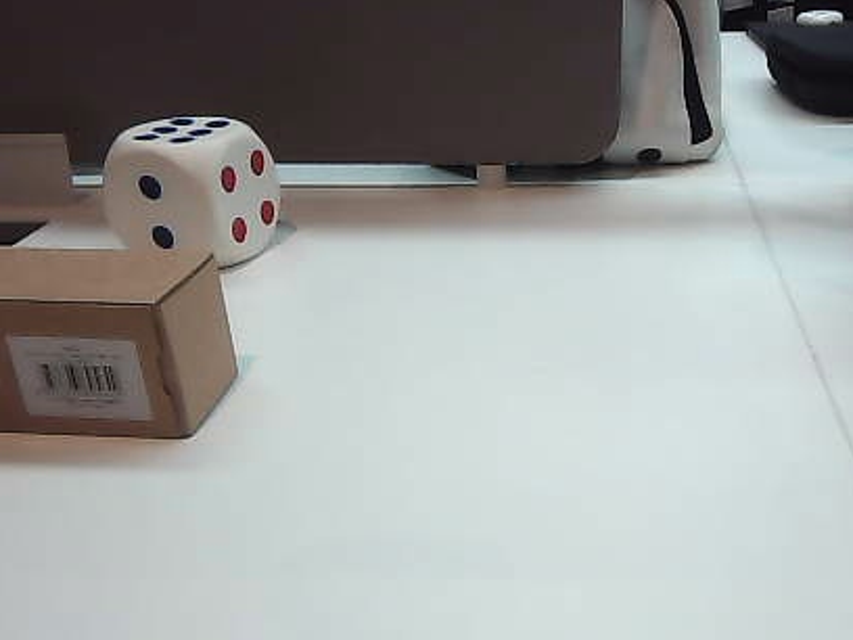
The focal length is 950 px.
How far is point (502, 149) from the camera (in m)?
0.739
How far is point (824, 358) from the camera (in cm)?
49.4
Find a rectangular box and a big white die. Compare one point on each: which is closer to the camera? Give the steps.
Rectangular box: at (40, 341), depth ≈ 42.2 cm
Big white die: at (189, 180), depth ≈ 58.1 cm
Comparison: 42.2 < 58.1
Closer to the camera: rectangular box
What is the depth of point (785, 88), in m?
1.008
